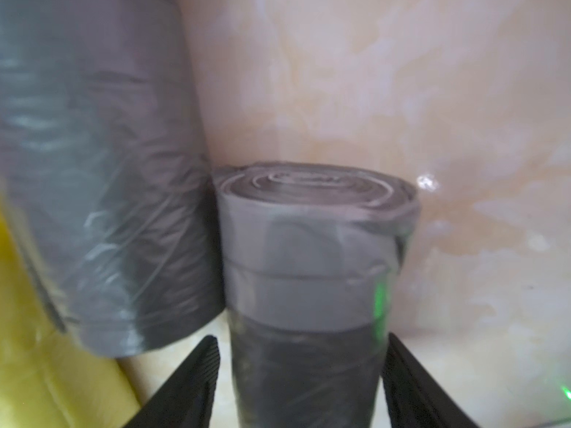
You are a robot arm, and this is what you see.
How far into the scene is the grey roll @ x=79, y=115, counting from the camera? 4.7 cm.
How far into the scene is the yellow roll @ x=23, y=379, counting from the camera? 7.7 cm.
For alignment with the yellow roll @ x=23, y=379, what lateral step should the arm take? 8.6 cm to the left.
Sideways distance, fingertips to the grey roll @ x=79, y=115? 4.2 cm to the left.
